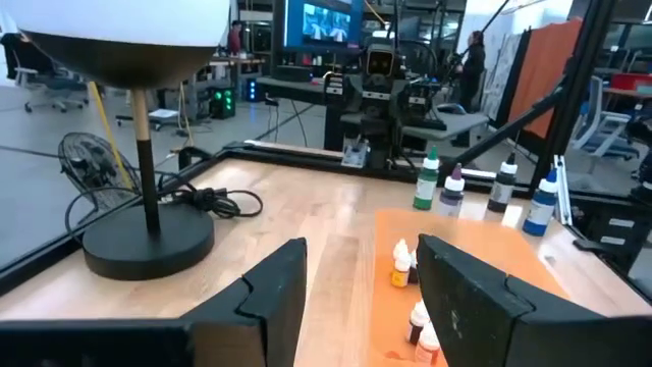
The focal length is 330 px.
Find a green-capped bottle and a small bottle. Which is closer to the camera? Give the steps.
Green-capped bottle: at (426, 182), depth ≈ 60.5 cm
Small bottle: at (544, 199), depth ≈ 54.7 cm
Compare the depths: 54.7 < 60.5
Closer: small bottle
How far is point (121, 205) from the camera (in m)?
0.491
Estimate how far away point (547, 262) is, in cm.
48.6
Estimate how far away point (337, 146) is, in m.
1.204
